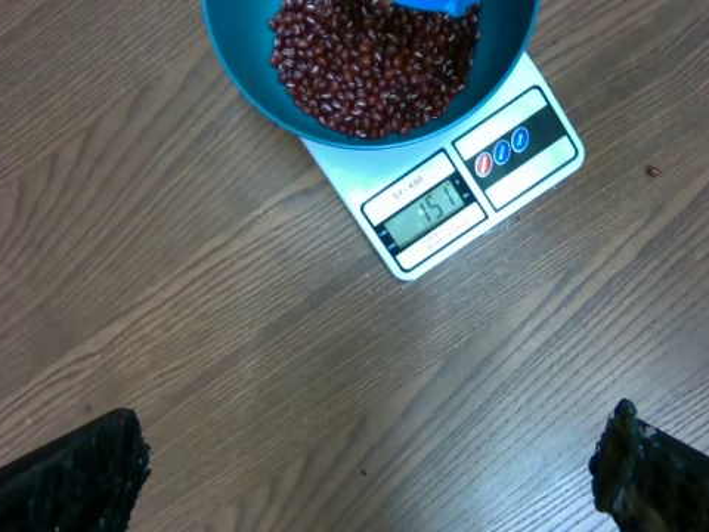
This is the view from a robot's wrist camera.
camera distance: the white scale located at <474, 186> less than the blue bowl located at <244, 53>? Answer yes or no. No
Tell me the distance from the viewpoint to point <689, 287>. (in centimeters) 32.3 cm
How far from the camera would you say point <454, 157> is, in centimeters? 31.5 cm
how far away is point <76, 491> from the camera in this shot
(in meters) 0.079 m
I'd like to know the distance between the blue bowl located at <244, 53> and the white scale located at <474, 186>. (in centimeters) 16.3 cm
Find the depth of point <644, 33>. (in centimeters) 31.9 cm
